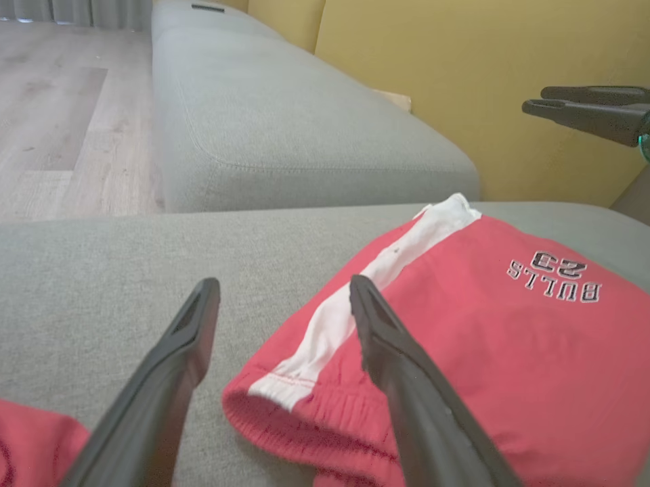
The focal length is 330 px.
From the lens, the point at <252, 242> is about 25.2 cm away.
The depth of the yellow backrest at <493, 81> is 70.5 cm.
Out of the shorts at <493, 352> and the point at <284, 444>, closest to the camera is the point at <284, 444>.
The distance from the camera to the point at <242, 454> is 12.8 cm.
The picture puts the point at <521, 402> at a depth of 14.5 cm.
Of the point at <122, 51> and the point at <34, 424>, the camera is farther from the point at <122, 51>.
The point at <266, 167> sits 46.3 cm from the camera.
